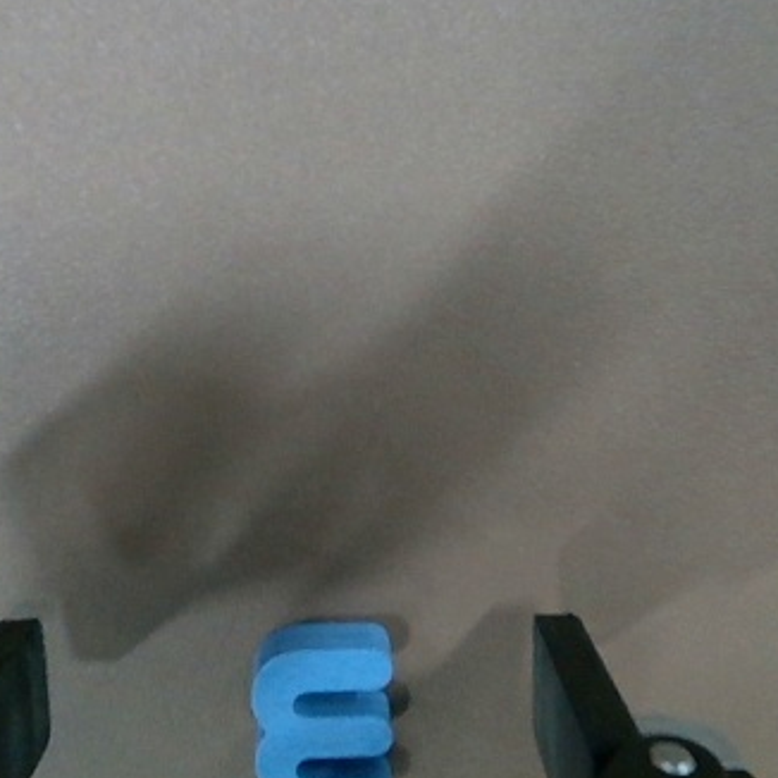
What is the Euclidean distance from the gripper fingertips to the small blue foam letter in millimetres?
11 mm
